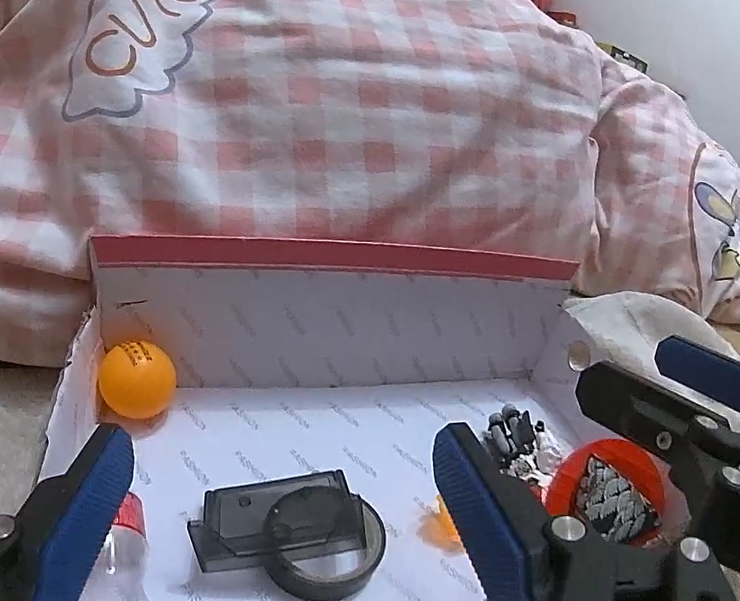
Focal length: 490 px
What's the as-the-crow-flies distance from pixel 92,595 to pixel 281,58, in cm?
26.1 cm
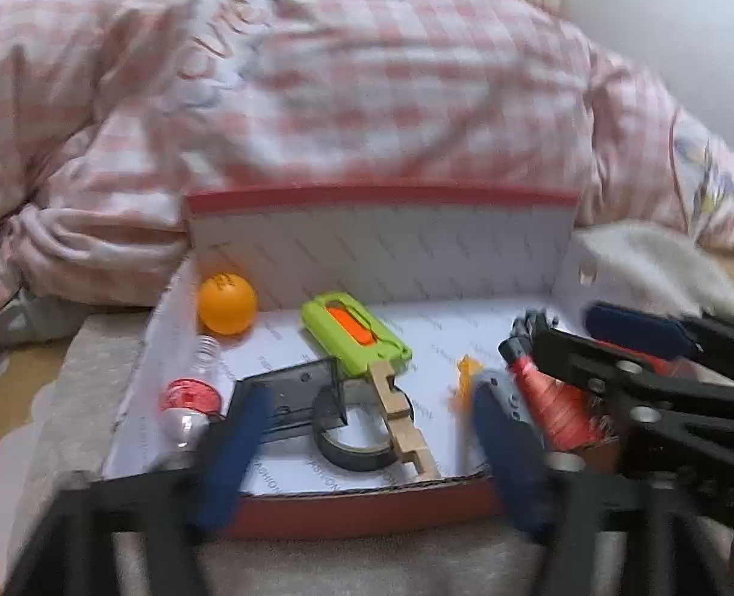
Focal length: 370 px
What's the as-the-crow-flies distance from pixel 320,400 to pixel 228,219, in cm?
12.2 cm
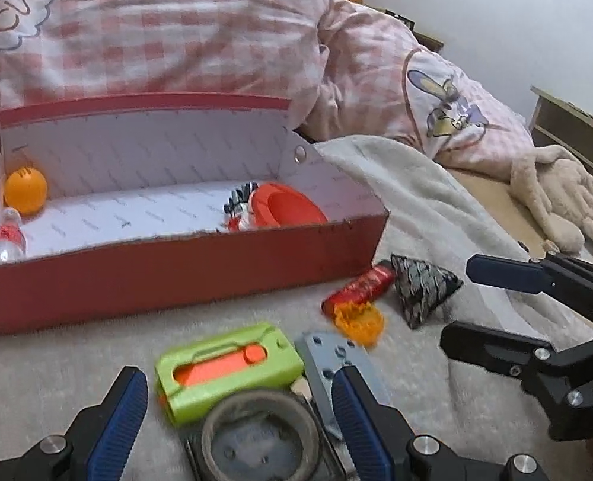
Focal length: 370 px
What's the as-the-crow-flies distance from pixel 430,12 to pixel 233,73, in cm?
234.4 cm
